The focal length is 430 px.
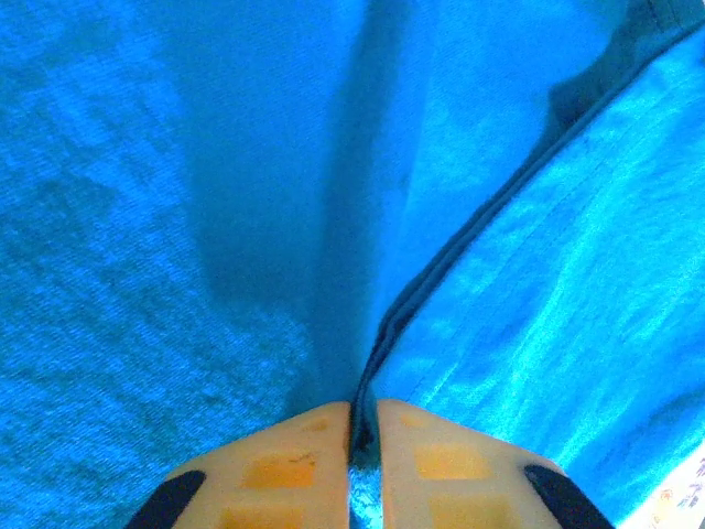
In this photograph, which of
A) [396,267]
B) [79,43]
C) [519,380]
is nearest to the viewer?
[79,43]

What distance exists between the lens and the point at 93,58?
0.067 metres

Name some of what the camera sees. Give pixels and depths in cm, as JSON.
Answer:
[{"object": "teal cloth", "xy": [198, 220], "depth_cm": 7.9}]

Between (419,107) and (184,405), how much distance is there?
81 millimetres

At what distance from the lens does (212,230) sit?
8.0cm

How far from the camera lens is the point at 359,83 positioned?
0.090 m

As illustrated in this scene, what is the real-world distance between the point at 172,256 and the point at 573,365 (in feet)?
0.424

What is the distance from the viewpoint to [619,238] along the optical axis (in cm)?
14.4

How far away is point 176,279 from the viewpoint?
0.078 m

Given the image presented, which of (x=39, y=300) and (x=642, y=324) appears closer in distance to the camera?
(x=39, y=300)

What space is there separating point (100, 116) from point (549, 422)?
14.9 centimetres

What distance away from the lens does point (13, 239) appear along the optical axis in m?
0.065

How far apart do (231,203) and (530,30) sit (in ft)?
0.307

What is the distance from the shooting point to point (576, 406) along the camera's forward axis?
0.147 metres

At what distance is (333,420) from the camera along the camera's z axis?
8.1cm

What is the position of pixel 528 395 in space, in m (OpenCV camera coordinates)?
(0.053, 0.040, 0.132)

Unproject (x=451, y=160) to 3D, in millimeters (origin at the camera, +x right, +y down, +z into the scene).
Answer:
(24, -26, 107)

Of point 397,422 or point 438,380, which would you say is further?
point 438,380
